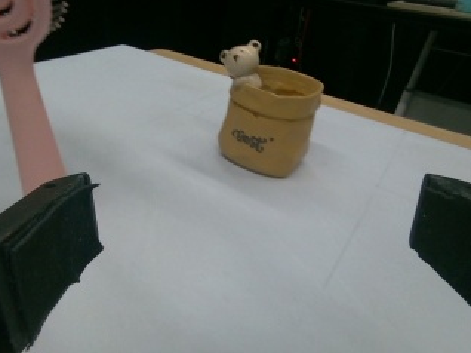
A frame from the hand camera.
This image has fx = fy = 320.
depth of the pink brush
The pink brush sits about 15.5 cm away.
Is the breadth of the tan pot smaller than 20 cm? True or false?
true
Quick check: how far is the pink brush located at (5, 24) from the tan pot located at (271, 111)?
~17.5 cm
